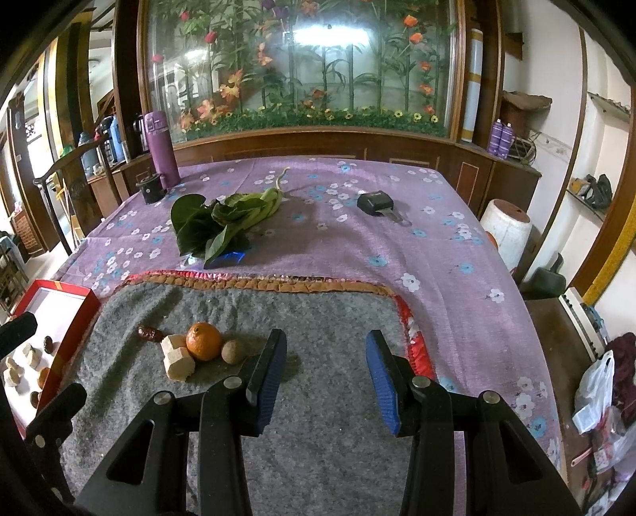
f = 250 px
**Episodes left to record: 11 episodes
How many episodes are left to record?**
11 episodes

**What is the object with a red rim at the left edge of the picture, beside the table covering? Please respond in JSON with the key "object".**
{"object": "tray"}

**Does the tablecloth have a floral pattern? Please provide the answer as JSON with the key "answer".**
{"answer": "yes"}

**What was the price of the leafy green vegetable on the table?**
Cannot be determined from the photo.

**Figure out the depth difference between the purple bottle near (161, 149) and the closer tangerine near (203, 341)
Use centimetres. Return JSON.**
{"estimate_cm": 28.4}

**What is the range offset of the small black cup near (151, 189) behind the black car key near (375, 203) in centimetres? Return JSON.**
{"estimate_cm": 8.0}

